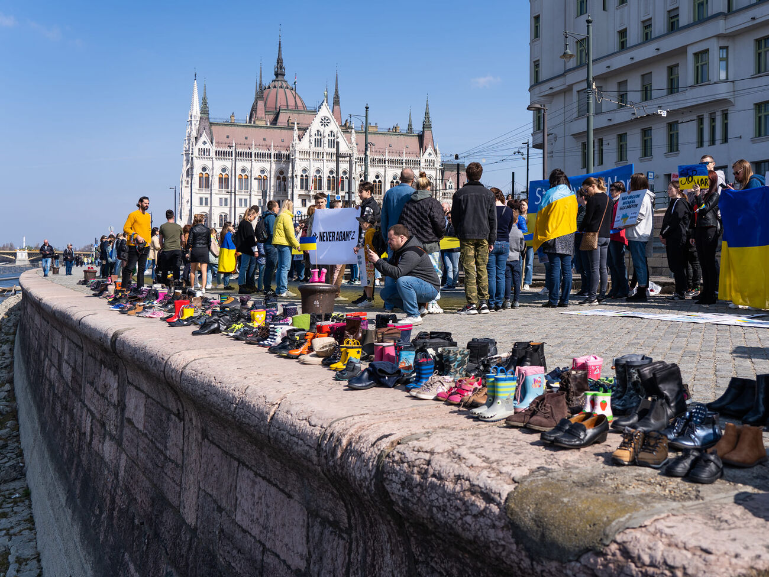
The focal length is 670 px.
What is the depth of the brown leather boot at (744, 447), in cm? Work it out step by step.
Edge pixels: (721, 458), (766, 458)
True size ~ 13.6 cm
Size in the image = 766 - 721 = 45 px
Distance = focal length * true size / size in the image = 670 * 13.6 / 45 = 202.5 cm
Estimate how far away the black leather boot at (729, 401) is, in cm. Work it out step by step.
Edge pixels: (707, 404), (753, 404)
True size ~ 19.3 cm
Size in the image = 753 - 707 = 46 px
Distance = focal length * true size / size in the image = 670 * 19.3 / 46 = 281.1 cm
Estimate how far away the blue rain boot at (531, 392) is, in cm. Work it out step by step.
Edge pixels: (532, 374), (520, 411)
True size ~ 16.6 cm
Size in the image = sqrt((532 - 520)**2 + (411 - 374)**2) = 39 px
Distance = focal length * true size / size in the image = 670 * 16.6 / 39 = 285.2 cm
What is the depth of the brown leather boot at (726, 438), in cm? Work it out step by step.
Edge pixels: (740, 425), (718, 456)
True size ~ 11.7 cm
Size in the image = sqrt((740 - 718)**2 + (456 - 425)**2) = 38 px
Distance = focal length * true size / size in the image = 670 * 11.7 / 38 = 206.3 cm
